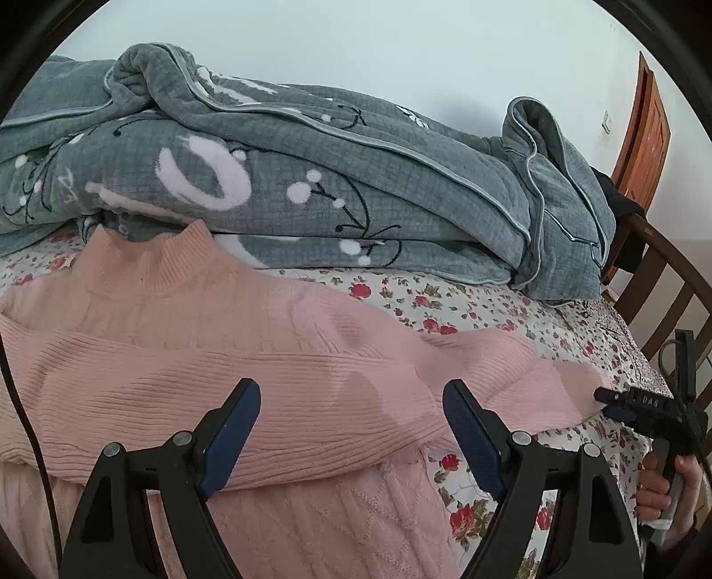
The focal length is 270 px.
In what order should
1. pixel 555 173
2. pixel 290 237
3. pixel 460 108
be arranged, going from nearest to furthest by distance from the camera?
pixel 290 237 → pixel 555 173 → pixel 460 108

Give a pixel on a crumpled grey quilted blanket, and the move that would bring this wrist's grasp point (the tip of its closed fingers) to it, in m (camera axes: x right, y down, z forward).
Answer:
(356, 177), offset (0.005, -0.164, 0.118)

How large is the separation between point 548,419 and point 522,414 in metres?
0.042

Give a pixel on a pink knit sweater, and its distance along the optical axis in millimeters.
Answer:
(214, 347), 171 millimeters

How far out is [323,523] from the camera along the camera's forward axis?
101 mm

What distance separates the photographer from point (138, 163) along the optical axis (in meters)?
0.158

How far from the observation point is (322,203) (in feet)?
0.814

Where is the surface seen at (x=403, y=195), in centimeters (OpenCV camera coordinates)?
(5.4, -11.9, 26.7)

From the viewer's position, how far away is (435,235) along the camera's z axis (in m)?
0.314

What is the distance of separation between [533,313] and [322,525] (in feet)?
1.378

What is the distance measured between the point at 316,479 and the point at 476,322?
245 millimetres

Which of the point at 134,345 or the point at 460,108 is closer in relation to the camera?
the point at 134,345

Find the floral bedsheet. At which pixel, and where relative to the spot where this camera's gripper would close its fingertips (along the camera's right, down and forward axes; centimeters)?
(444, 308), offset (10.3, -3.6, 16.1)

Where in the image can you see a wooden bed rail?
(642, 284)

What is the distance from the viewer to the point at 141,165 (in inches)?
6.30

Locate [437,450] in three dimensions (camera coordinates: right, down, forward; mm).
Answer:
(55, 91, 155)

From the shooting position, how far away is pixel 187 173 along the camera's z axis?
185 millimetres

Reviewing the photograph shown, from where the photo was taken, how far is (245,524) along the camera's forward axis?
8.9 centimetres

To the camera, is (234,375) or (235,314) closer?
(234,375)

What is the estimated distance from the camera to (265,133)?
0.695 feet

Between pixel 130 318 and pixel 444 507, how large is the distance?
25.1 cm
